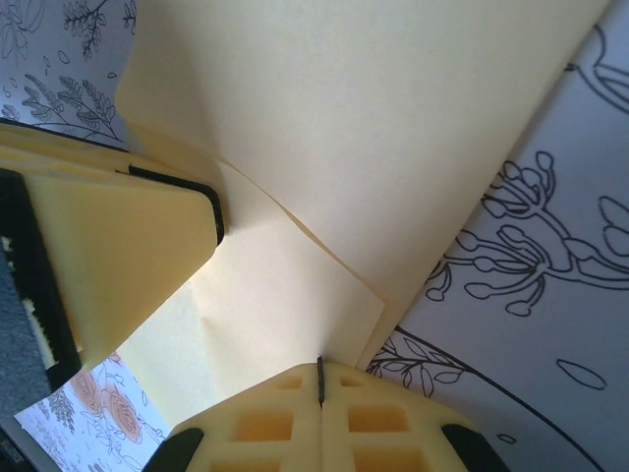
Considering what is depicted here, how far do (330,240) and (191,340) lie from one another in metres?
0.068

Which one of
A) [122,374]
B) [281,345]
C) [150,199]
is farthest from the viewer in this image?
[122,374]

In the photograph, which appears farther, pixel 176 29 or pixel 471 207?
pixel 176 29

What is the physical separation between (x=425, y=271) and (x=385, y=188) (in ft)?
0.056

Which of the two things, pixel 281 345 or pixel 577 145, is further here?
pixel 281 345

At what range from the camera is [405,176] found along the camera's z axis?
0.068 metres

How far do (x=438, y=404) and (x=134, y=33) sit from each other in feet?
0.380

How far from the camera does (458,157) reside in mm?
62

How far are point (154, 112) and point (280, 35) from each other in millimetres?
47

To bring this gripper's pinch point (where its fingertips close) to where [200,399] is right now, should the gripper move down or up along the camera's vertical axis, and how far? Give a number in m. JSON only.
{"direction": "down", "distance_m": 0.020}

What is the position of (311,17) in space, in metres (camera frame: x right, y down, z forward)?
(-0.001, -0.040, 0.070)

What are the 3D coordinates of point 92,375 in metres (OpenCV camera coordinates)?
(-0.113, 0.070, 0.191)

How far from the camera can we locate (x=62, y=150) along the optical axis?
3.55 inches

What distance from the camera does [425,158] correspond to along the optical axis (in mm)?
65

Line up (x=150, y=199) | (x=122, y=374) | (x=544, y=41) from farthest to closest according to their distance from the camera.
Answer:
(x=122, y=374) → (x=150, y=199) → (x=544, y=41)

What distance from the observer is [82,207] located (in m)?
0.062

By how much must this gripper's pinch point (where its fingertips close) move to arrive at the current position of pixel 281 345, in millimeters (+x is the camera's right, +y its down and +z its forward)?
(-10, -8, 4)

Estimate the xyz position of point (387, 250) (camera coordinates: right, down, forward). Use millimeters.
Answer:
(13, 3, 73)

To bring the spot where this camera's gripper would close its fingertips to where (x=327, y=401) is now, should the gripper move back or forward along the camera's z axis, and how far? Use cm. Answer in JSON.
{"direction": "back", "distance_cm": 2.3}

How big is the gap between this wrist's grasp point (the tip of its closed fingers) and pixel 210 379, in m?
0.046

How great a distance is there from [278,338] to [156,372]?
7.3 centimetres

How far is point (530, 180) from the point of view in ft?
0.187

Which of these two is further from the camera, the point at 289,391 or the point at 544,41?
the point at 289,391

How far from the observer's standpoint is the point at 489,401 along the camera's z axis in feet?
0.230

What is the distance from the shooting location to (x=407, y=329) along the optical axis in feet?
0.251

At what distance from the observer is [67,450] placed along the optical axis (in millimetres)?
260

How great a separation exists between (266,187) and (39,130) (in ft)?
0.223
